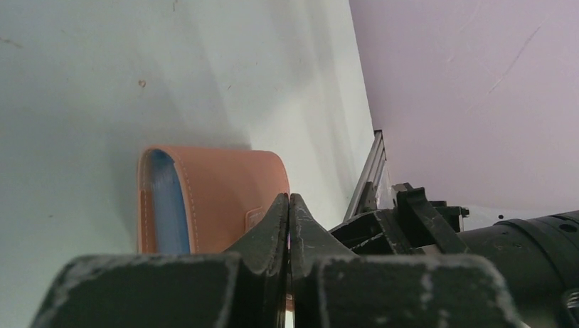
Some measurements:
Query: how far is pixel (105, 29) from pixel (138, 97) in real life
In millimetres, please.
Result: approx 33 millimetres
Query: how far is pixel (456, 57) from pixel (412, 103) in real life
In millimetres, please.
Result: approx 122 millimetres
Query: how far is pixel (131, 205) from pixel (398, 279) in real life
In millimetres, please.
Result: approx 143 millimetres
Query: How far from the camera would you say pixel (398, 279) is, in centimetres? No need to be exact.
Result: It's about 3 centimetres away.
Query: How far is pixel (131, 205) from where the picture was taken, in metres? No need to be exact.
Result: Maybe 0.15 metres.
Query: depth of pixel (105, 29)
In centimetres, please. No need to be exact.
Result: About 14 centimetres.
